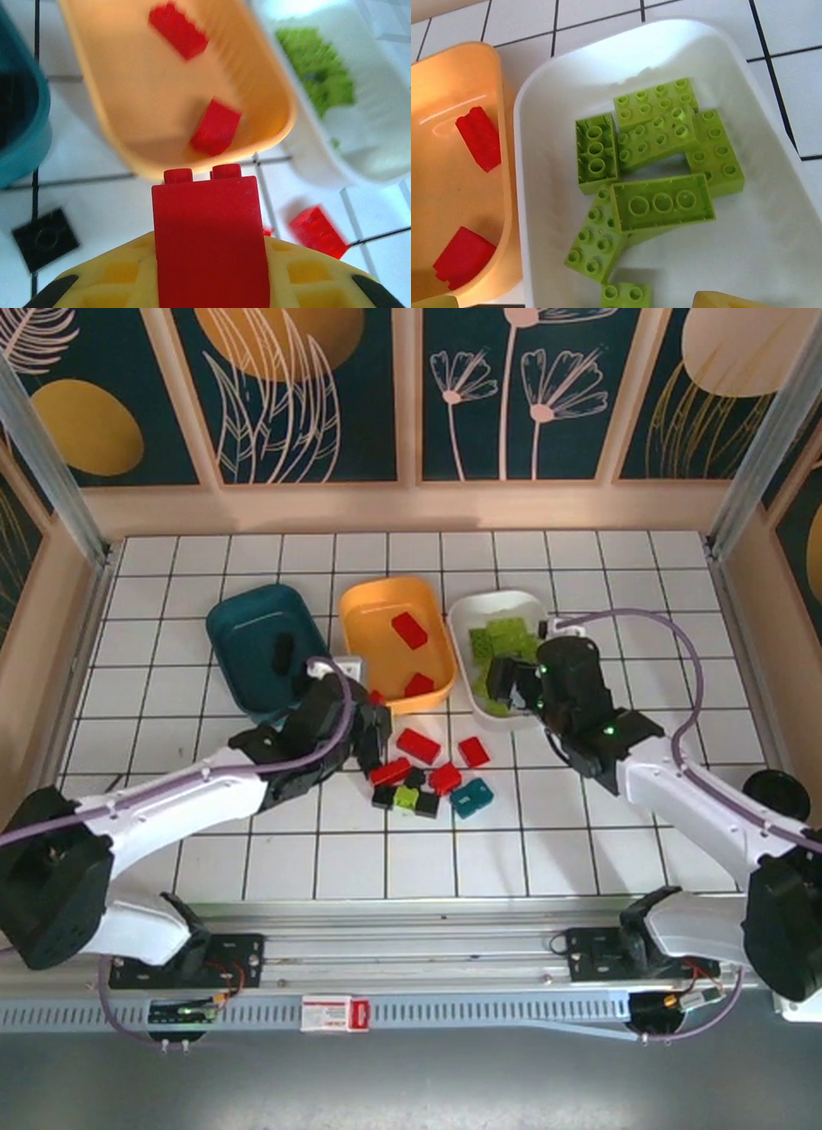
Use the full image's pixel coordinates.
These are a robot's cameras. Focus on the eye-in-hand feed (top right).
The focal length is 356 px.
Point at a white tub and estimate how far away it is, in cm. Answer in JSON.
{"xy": [782, 260], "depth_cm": 22.0}
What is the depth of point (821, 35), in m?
0.29
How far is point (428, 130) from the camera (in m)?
0.39
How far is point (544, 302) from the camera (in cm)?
21.2
